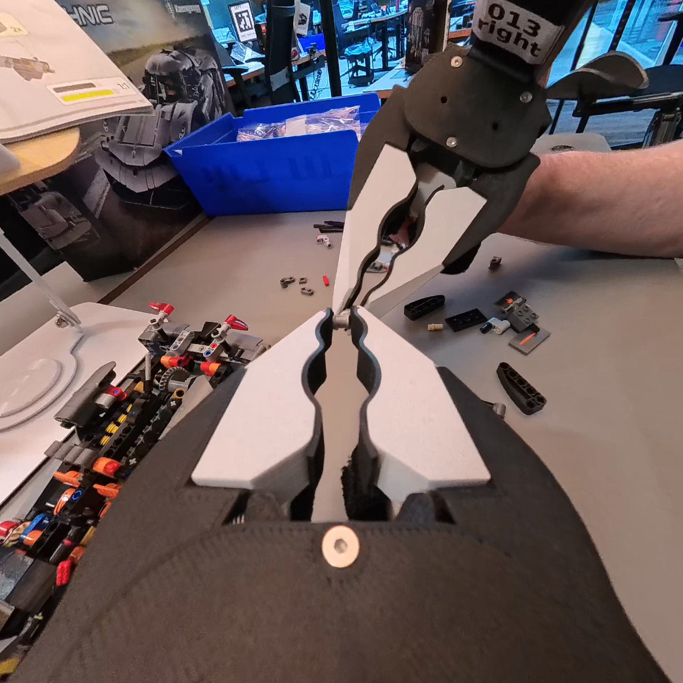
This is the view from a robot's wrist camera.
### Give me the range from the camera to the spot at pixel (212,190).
45.7 centimetres

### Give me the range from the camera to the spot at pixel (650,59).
294.3 centimetres

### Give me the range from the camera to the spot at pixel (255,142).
38.6 centimetres

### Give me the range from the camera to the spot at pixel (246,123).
55.5 centimetres

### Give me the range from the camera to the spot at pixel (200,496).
6.1 centimetres

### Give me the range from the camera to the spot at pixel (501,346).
24.2 centimetres

